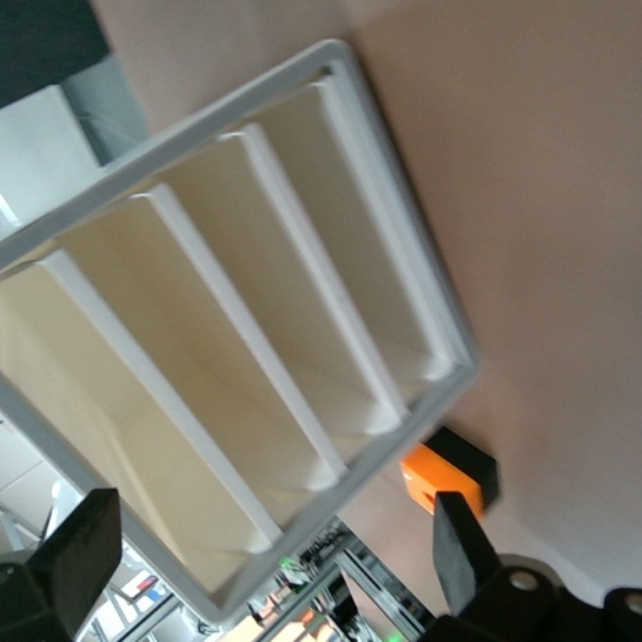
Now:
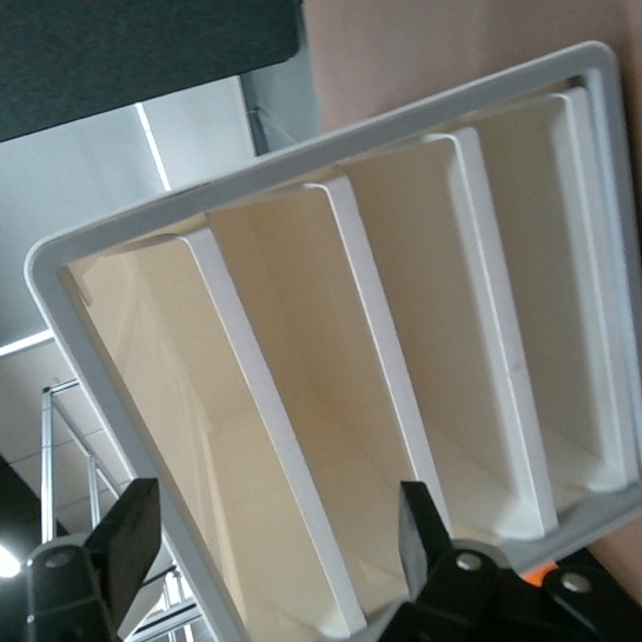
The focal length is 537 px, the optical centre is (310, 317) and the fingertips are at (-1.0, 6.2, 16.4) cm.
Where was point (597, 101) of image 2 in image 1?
[345, 83]
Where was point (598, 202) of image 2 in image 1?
[368, 158]
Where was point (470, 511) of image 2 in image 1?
[343, 422]
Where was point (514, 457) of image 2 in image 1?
[365, 370]
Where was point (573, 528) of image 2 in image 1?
[421, 410]
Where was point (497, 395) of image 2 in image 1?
[336, 325]
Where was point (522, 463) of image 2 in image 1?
[369, 372]
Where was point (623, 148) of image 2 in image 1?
[375, 114]
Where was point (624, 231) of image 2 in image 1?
[394, 176]
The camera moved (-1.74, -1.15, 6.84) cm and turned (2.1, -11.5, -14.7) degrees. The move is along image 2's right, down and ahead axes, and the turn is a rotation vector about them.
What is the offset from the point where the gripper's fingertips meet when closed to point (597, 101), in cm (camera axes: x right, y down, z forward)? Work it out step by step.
In image 1: (345, 83)
Lens distortion: small
With the camera's turn undone = (345, 83) rotated by (-2.1, 11.5, 14.7) degrees = (512, 127)
Parallax in x = 512 - 597 = -85 px
Pixels from centre = 512 - 310 = 202 px
Depth = (focal length · move right - pixels from centre · move ahead) / parallax = (537 · (-1.74) - 202 · 6.84) / (-85) = (-934.38 - 1381.68) / (-85) = -2316.06 / (-85) = 27.2 cm
Right of the camera ≈ 14.7 cm
Down from the camera ≈ -11.1 cm
From the fingertips = (right, down, depth) - fingertips = (14.7, -11.1, 27.2) - (-1.0, 6.2, 16.4) = (15.7, -17.3, 10.8) cm
Between the fingers? no
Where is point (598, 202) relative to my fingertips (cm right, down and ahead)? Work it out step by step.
In image 1: (368, 158)
Lens distortion: small
With the camera's turn undone = (368, 158) rotated by (-2.1, 11.5, 14.7) degrees = (517, 206)
Parallax in x = 517 - 598 = -81 px
Pixels from centre = 517 - 310 = 207 px
Depth = (focal length · move right - pixels from centre · move ahead) / parallax = (537 · (-1.74) - 207 · 6.84) / (-81) = (-934.38 - 1415.88) / (-81) = -2350.26 / (-81) = 29.0 cm
Right of the camera ≈ 15.7 cm
Down from the camera ≈ -6.3 cm
From the fingertips = (right, down, depth) - fingertips = (15.7, -6.3, 29.0) - (-1.0, 6.2, 16.4) = (16.7, -12.5, 12.6) cm
Between the fingers? no
